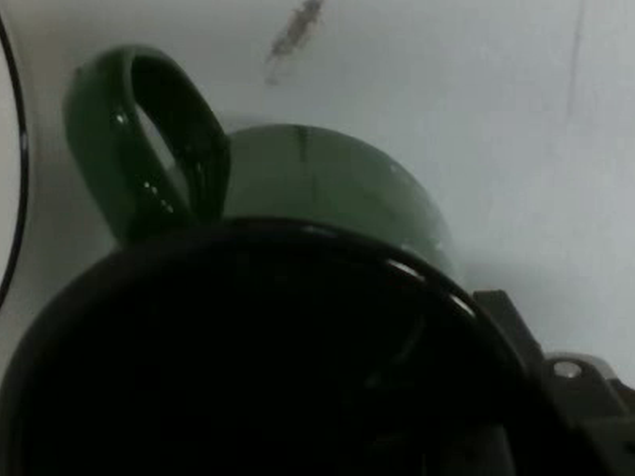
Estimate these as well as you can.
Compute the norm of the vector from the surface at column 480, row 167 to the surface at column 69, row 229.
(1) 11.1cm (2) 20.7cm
(1) 11.1cm
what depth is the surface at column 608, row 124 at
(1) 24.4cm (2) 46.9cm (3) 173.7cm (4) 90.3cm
(1) 24.4cm
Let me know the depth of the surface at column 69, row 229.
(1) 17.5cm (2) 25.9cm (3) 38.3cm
(2) 25.9cm
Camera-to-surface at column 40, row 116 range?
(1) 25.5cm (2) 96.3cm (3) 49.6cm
(1) 25.5cm
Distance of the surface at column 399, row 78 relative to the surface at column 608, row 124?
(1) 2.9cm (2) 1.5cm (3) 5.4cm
(3) 5.4cm
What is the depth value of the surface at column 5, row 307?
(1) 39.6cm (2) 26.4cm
(2) 26.4cm
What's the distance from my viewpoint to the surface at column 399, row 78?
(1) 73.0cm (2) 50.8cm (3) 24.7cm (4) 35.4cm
(3) 24.7cm
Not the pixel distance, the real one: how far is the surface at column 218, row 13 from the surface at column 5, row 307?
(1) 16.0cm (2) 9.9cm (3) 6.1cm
(2) 9.9cm
